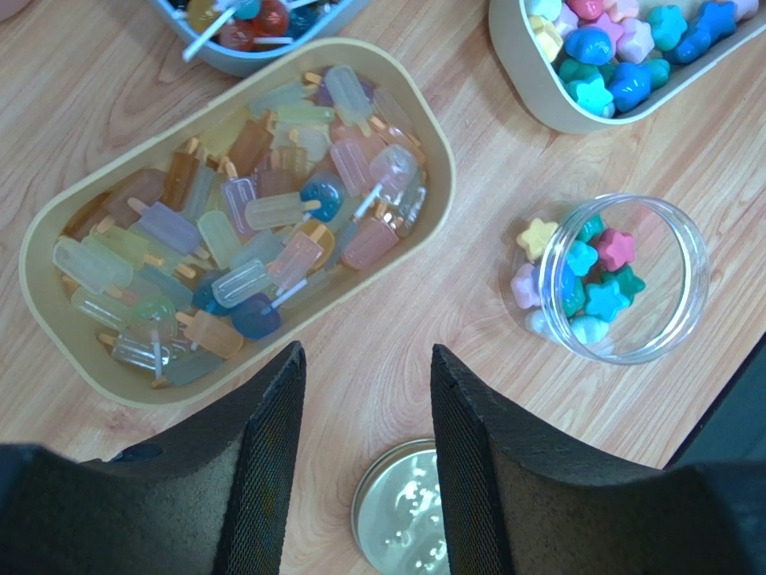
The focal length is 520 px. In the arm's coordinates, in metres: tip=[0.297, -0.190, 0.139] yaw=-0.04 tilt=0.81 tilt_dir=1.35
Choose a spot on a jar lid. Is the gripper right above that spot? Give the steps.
Jar lid: at (396, 500)
Spot straight below the gripper: (325, 307)
Offset right in the picture ≈ 0.039 m
Offset up in the picture ≈ -0.108 m
Picture right, in the arm's axes = (cos(yaw), sin(yaw)) = (cos(-0.04), sin(-0.04)) = (0.999, -0.040)
Picture up, in the arm's axes = (-sin(yaw), cos(yaw)) = (0.040, 0.999)
Move = offset right × picture right + offset up × picture up = 0.039 × (0.999, -0.040) + (-0.108) × (0.040, 0.999) = (0.035, -0.109) m
New position = tip + move = (0.297, -0.190) + (0.035, -0.109) = (0.332, -0.299) m
Distance to move = √(0.035² + (-0.109)²) = 0.114 m
Lined up (within 0.02 m)? 0.114 ≥ 0.02, so no
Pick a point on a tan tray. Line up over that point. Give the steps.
Tan tray: at (116, 380)
Spot straight below the gripper: (325, 307)
Offset right in the picture ≈ -0.097 m
Offset up in the picture ≈ -0.028 m
Picture right, in the arm's axes = (cos(yaw), sin(yaw)) = (cos(-0.04), sin(-0.04)) = (0.999, -0.040)
Picture up, in the arm's axes = (-sin(yaw), cos(yaw)) = (0.040, 0.999)
Move = offset right × picture right + offset up × picture up = -0.097 × (0.999, -0.040) + (-0.028) × (0.040, 0.999) = (-0.098, -0.024) m
New position = tip + move = (0.297, -0.190) + (-0.098, -0.024) = (0.199, -0.214) m
Distance to move = √((-0.098)² + (-0.024)²) = 0.101 m
Lined up to begin with (within 0.02 m)? 0.101 ≥ 0.02, so no
